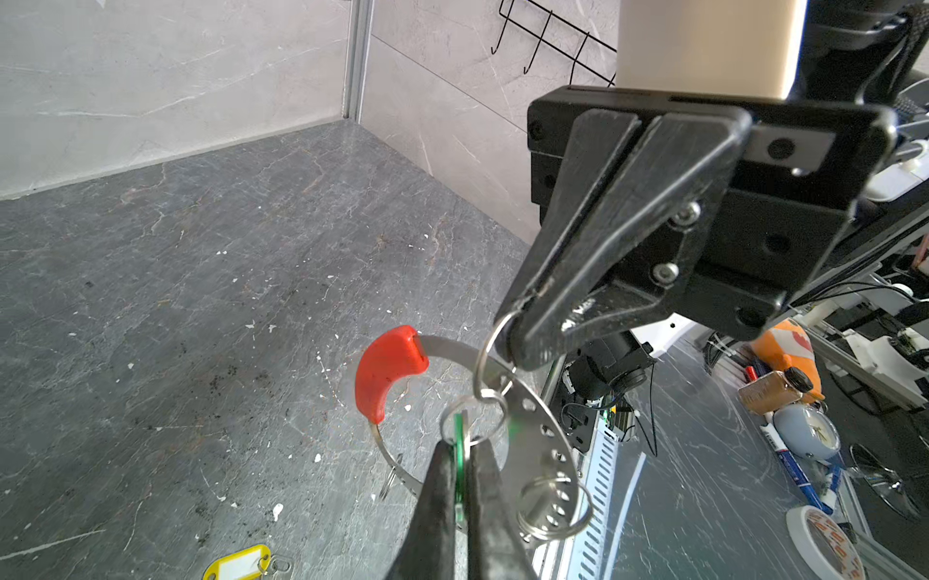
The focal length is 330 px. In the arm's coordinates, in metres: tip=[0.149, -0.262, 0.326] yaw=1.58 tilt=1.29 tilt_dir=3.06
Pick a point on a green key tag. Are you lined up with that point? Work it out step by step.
Green key tag: at (458, 442)
Going straight down, the gripper lands at: (461, 462)
Error right in the picture ≈ -0.003 m
Error up in the picture ≈ 0.003 m
Picture right, in the arm's axes = (cos(yaw), sin(yaw)) = (cos(1.58), sin(1.58)) = (-0.009, 1.000)
Picture up, in the arm's axes = (-sin(yaw), cos(yaw)) = (-1.000, -0.009)
Move = error right × picture right + error up × picture up = -0.003 × (-0.009, 1.000) + 0.003 × (-1.000, -0.009) = (-0.003, -0.003) m
Target = tip + move = (0.149, -0.262) + (-0.003, -0.003) = (0.146, -0.265) m
Distance to move = √((-0.003)² + (-0.003)²) = 0.004 m
Lined up (within 0.02 m)? 0.004 < 0.02, so yes
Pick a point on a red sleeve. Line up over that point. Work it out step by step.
Red sleeve: at (385, 371)
Going straight down, the gripper lands at: (461, 462)
Error right in the picture ≈ -0.026 m
Error up in the picture ≈ 0.031 m
Picture right, in the arm's axes = (cos(yaw), sin(yaw)) = (cos(1.58), sin(1.58)) = (-0.009, 1.000)
Picture up, in the arm's axes = (-sin(yaw), cos(yaw)) = (-1.000, -0.009)
Move = error right × picture right + error up × picture up = -0.026 × (-0.009, 1.000) + 0.031 × (-1.000, -0.009) = (-0.031, -0.026) m
Target = tip + move = (0.149, -0.262) + (-0.031, -0.026) = (0.118, -0.288) m
Distance to move = √((-0.031)² + (-0.026)²) = 0.040 m
Lined up before moving (within 0.02 m)? 0.040 ≥ 0.02, so no
